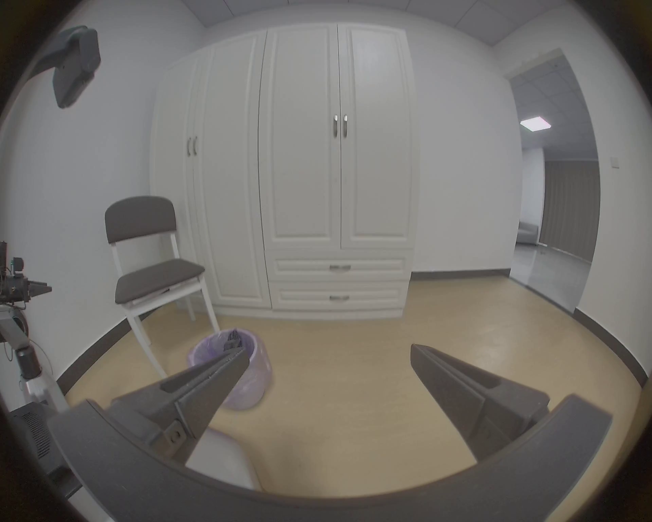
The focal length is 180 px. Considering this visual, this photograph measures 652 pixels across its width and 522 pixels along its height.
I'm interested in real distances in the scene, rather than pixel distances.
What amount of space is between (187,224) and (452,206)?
199.8 centimetres

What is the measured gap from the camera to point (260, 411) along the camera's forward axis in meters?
0.488

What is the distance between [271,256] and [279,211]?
23.8cm

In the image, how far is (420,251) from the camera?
57.67 inches

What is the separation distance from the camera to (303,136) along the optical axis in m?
0.720

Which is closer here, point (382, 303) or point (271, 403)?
point (271, 403)

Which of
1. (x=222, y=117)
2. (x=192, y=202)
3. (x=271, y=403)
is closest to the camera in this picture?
(x=271, y=403)

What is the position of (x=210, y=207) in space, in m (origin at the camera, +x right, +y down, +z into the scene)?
(-0.622, -0.287, 0.824)

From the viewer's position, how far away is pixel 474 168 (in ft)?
3.910

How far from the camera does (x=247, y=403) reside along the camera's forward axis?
466 millimetres

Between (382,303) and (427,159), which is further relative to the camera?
(427,159)

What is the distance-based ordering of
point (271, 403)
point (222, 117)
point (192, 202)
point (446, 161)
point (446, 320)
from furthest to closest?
1. point (446, 161)
2. point (446, 320)
3. point (192, 202)
4. point (222, 117)
5. point (271, 403)

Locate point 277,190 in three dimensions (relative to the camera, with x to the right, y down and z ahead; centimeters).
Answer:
(-23.2, -34.0, 80.3)

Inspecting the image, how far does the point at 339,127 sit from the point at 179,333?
1427 millimetres

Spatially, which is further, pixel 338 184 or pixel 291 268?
pixel 291 268

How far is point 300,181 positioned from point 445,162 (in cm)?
128.6

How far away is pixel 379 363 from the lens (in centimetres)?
70.7

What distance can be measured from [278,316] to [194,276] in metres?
0.562

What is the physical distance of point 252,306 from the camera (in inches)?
39.85

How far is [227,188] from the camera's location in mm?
795

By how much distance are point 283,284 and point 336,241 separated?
1.230 ft

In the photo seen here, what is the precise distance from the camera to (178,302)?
1.039 metres

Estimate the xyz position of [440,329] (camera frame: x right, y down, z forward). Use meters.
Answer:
(0.676, 0.404, 0.888)
